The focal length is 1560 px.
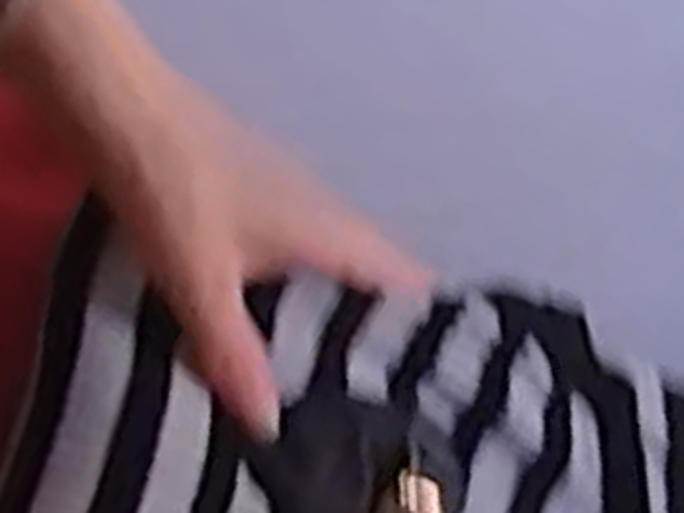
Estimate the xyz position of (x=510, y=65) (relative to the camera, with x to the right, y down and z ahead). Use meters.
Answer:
(0.135, -0.154, 1.270)

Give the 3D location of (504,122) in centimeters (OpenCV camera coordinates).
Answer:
(13.0, -10.8, 126.5)

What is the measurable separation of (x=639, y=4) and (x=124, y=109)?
88.5cm

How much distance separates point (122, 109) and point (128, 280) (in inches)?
2.44

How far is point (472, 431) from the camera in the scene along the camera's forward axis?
1.775ft

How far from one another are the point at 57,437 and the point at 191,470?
4.2 cm

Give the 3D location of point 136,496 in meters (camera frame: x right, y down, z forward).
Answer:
(-0.061, 0.071, 0.459)

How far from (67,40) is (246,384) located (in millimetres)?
124

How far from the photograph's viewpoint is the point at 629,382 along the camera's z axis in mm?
571

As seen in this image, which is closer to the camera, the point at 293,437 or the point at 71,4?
the point at 71,4

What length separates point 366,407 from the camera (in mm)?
519

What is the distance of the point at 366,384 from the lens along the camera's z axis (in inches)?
20.56

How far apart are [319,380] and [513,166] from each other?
2.512ft

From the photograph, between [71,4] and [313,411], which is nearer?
[71,4]

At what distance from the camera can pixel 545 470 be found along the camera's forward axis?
1.803 feet

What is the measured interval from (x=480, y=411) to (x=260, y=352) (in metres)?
0.091

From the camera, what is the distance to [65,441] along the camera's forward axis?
466 mm

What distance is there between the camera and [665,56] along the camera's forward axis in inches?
49.69

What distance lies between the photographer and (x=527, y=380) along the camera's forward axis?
546 millimetres

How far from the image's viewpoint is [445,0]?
4.203 ft
